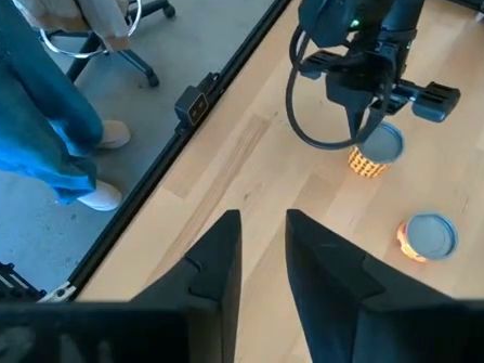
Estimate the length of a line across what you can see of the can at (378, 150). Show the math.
True span ≈ 8.3 cm
Edges: (354, 171), (400, 132)
Apparent span = √((400 − 354)² + (171 − 132)²) = 60 px
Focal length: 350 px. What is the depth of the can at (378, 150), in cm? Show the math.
Depth = focal length × true span / apparent span = 350 × 8.3 / 60 = 48.4 cm
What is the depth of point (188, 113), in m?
0.53
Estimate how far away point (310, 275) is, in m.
0.08
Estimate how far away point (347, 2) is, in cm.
30.4
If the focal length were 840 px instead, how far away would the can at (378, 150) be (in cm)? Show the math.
Depth = focal length × true span / apparent span = 840 × 8.3 / 60 = 116.2 cm
